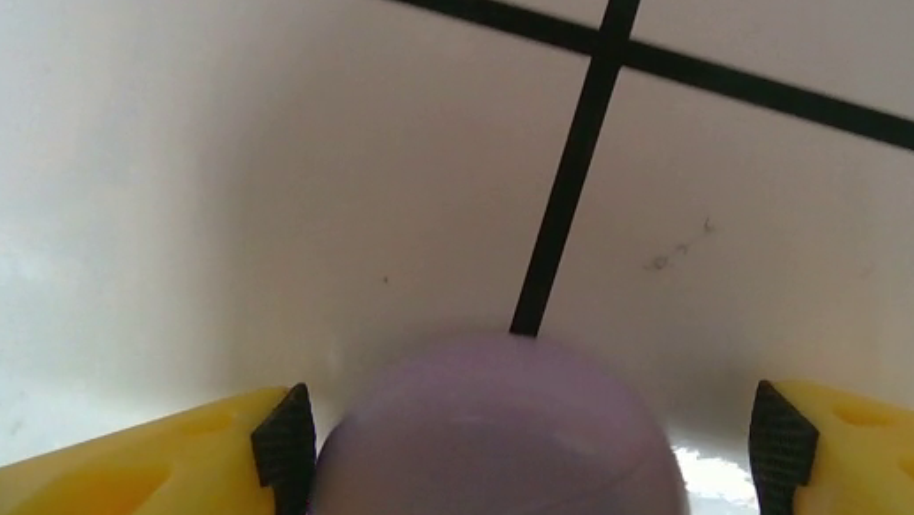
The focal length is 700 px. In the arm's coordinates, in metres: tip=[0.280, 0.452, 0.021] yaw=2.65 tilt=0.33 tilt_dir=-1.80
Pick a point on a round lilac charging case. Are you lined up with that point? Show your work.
Round lilac charging case: pixel (497, 466)
Going straight down, the gripper lands at: (529, 421)
Error right in the picture ≈ -0.003 m
Error up in the picture ≈ -0.001 m
Picture right, in the arm's axes = (cos(yaw), sin(yaw)) = (cos(2.65), sin(2.65)) = (-0.882, 0.472)
Picture up, in the arm's axes = (-sin(yaw), cos(yaw)) = (-0.472, -0.882)
Move = error right × picture right + error up × picture up = -0.003 × (-0.882, 0.472) + (-0.001) × (-0.472, -0.882) = (0.003, -0.001) m
New position = tip + move = (0.280, 0.452) + (0.003, -0.001) = (0.283, 0.451) m
Length of the move = √(0.003² + (-0.001)²) = 0.003 m
Lined up (within 0.02 m)? 0.003 < 0.02, so yes
